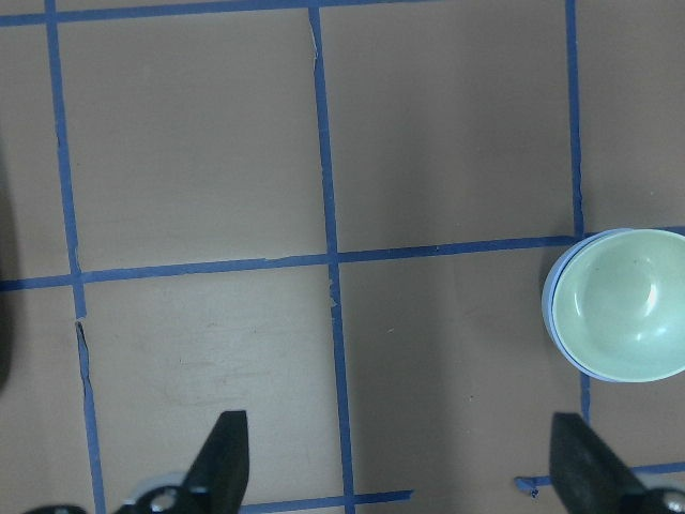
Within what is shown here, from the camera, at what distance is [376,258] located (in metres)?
0.480

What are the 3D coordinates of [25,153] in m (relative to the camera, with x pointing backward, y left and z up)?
(-0.463, 0.299, 0.099)

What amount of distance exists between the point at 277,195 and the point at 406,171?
0.409ft

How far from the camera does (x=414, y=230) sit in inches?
18.86

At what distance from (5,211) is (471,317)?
45.5 cm

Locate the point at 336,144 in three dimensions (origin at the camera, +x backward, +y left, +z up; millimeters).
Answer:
(-472, 8, 109)

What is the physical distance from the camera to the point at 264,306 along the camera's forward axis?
0.479 metres

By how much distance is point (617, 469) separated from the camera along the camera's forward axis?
115mm

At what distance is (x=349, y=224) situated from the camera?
0.477 metres

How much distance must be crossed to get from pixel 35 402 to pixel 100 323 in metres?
0.100

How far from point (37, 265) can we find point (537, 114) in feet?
1.631

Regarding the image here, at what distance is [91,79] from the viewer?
460 mm

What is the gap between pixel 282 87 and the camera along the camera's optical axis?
466 mm

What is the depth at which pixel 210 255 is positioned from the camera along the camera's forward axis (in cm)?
47.4

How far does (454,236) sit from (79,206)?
14.06 inches

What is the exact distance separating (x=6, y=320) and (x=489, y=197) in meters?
0.477

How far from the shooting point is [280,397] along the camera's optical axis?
0.485m

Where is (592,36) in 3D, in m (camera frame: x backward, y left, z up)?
(-0.472, -0.236, 0.212)
